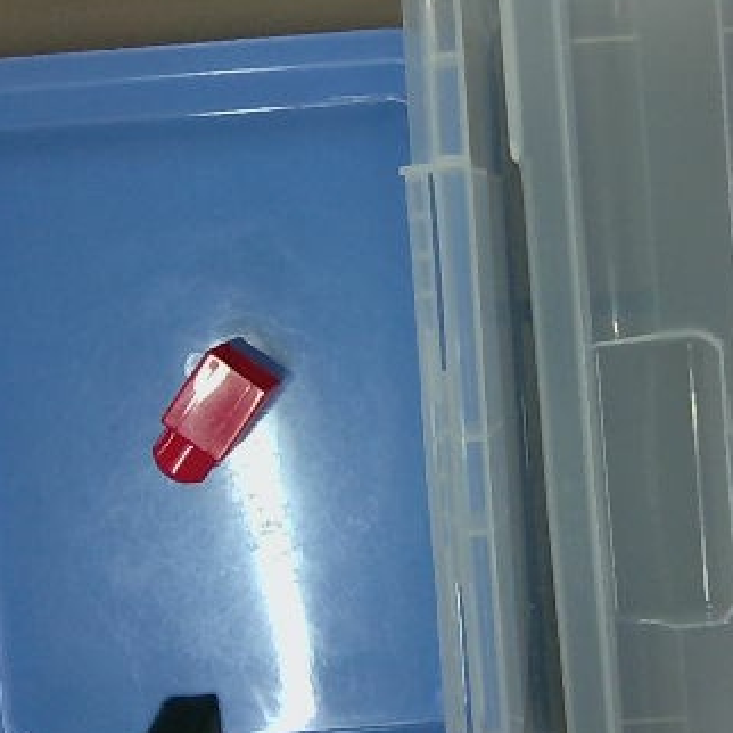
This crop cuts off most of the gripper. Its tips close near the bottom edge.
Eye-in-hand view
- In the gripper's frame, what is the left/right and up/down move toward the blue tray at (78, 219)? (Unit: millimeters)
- It's 182 millimeters to the left and 72 millimeters up in the gripper's frame.
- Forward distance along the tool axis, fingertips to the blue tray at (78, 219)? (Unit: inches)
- About 12.4 inches.
